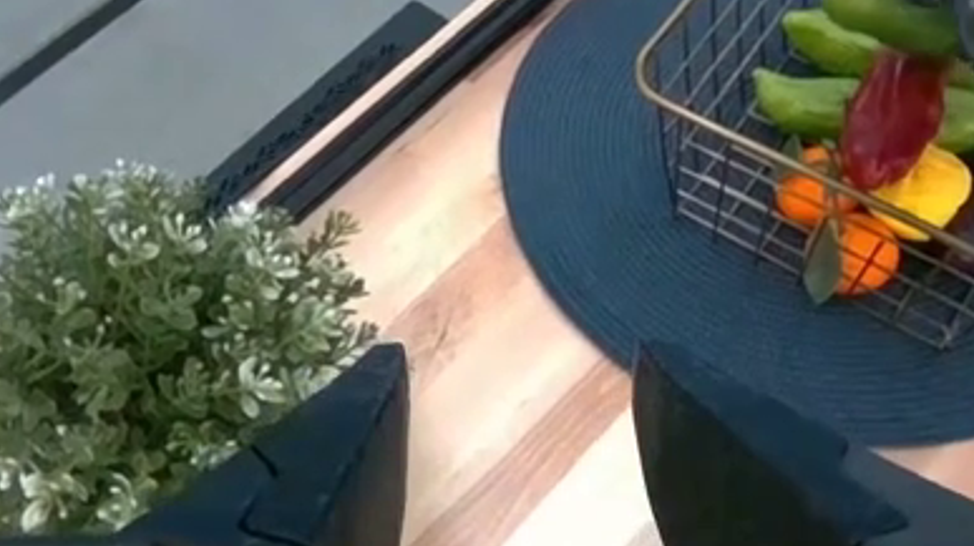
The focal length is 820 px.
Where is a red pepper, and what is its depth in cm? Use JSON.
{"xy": [897, 104], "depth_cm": 42.2}
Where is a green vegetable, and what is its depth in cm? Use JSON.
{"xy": [801, 104], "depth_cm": 46.6}
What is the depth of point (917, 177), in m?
0.418
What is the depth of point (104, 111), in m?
1.765
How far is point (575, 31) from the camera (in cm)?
56.5
